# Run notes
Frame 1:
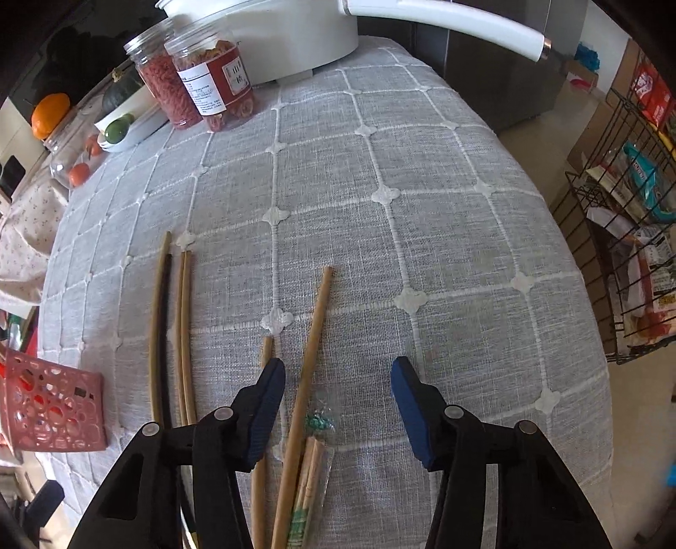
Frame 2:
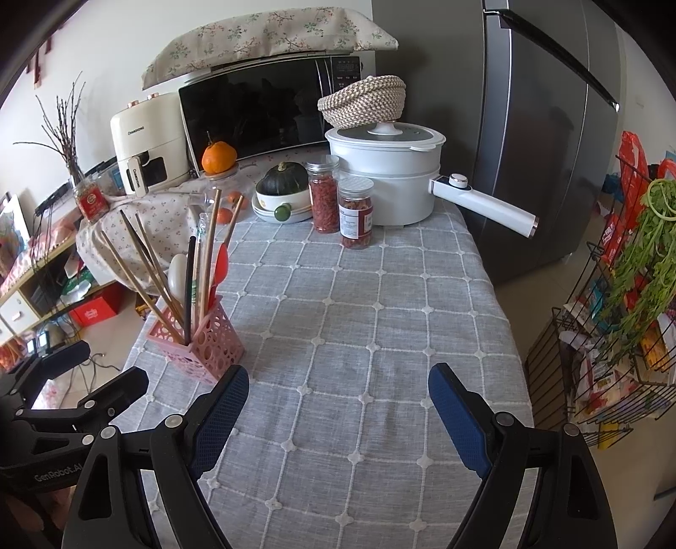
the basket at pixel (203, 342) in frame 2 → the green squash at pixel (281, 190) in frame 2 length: 36.5 cm
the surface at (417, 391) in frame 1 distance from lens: 8.8 cm
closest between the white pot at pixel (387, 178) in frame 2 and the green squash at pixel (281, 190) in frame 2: the white pot
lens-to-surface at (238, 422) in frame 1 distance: 7.4 cm
